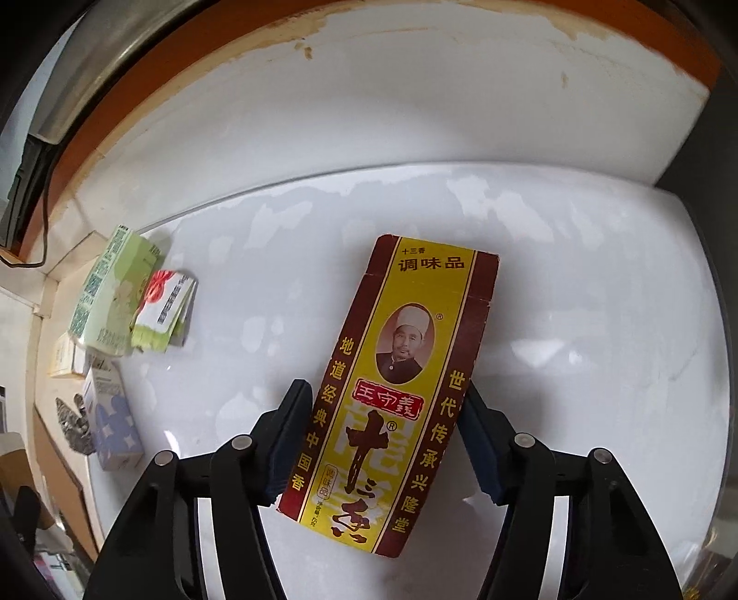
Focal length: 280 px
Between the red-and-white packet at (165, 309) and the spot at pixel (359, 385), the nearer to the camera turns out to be the spot at pixel (359, 385).
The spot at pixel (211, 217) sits 200 millimetres from the camera.
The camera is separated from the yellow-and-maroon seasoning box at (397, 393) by 106 millimetres.
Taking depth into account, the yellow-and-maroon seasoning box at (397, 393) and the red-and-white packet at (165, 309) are 162 millimetres apart.
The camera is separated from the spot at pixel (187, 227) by 204 millimetres.
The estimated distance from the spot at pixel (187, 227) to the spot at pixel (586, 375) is 312 millimetres.
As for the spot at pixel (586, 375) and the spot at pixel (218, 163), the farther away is the spot at pixel (218, 163).
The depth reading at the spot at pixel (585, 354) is 124 millimetres.
